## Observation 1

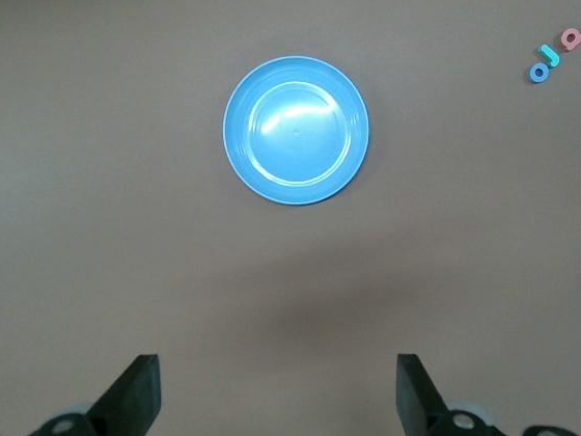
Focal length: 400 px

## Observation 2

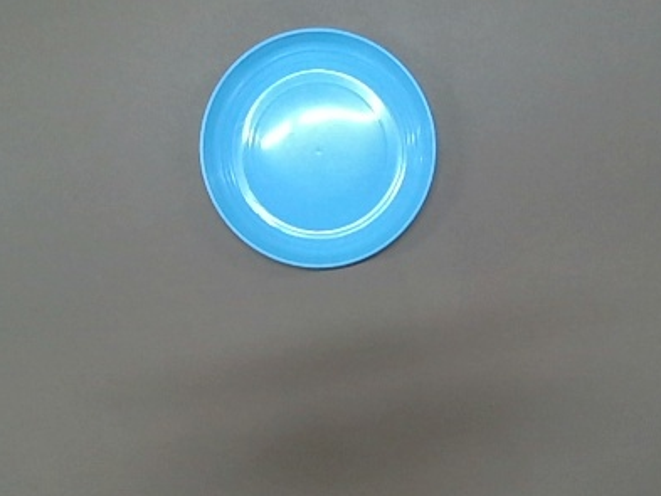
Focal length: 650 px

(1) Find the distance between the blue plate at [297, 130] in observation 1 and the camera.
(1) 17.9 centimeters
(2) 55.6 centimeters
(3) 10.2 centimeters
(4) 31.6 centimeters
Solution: 2
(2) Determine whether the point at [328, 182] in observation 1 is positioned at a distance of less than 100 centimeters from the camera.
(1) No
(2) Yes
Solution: 2
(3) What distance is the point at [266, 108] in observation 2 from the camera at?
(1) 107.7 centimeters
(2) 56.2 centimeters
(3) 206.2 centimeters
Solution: 2
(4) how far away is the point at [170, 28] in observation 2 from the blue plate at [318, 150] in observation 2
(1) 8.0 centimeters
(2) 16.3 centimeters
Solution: 2
